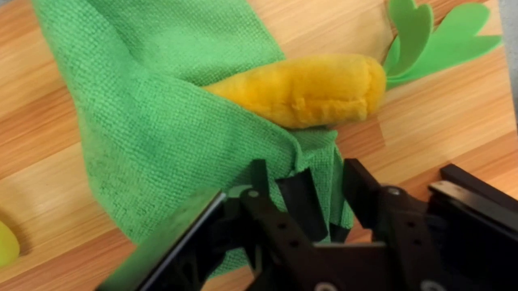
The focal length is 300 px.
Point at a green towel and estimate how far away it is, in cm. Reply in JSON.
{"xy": [162, 121], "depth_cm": 15.9}
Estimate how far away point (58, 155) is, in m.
0.182
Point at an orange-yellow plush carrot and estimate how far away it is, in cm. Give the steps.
Position in the image: (319, 90)
Opposite edges: (228, 99), (386, 84)
Size in pixels = √((386 − 228)² + (99 − 84)²) = 159 px
Real size ≈ 8.0 cm
Distance from the camera = focal length × real size ÷ size in pixels = 300 × 8.0 ÷ 159 = 15.1 cm
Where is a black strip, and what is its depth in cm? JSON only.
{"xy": [303, 204], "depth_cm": 17.8}
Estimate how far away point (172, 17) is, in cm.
16.0
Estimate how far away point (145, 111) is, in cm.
15.7
